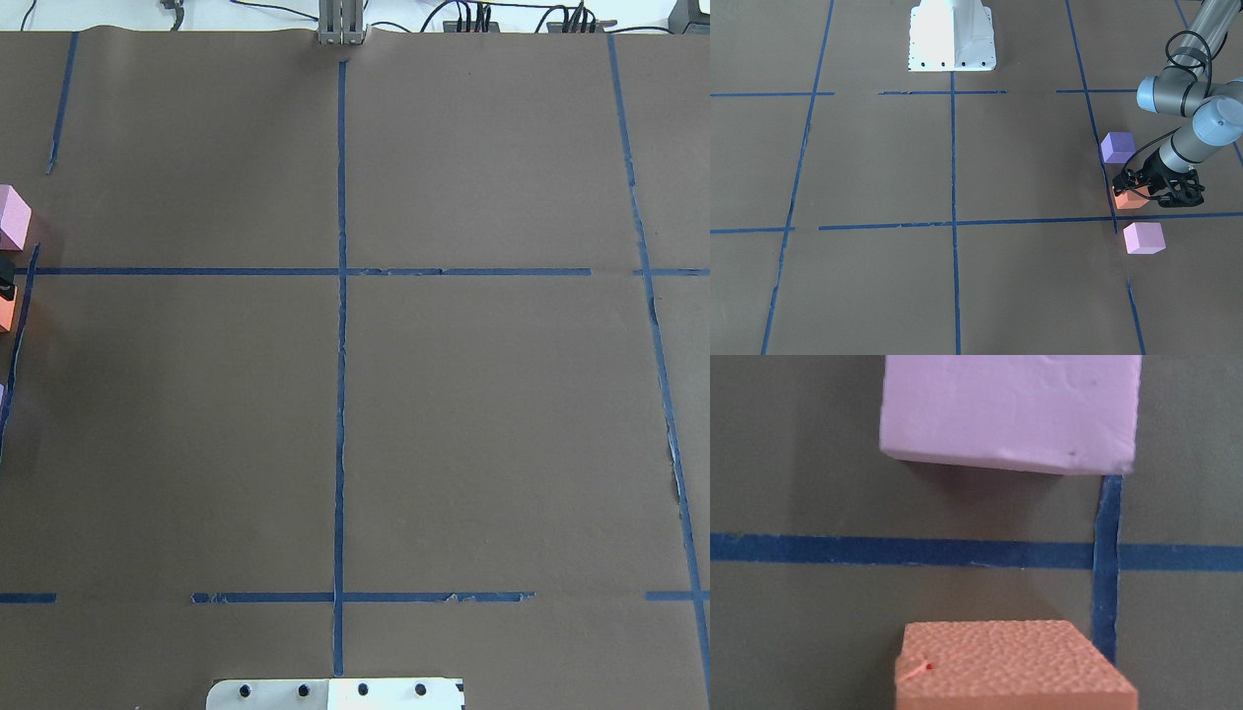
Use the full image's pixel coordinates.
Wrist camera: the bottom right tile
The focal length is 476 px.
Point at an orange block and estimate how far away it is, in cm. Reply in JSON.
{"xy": [1012, 672], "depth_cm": 12.7}
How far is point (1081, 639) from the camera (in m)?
0.152
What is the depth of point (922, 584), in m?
0.170
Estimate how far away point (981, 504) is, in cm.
17.2
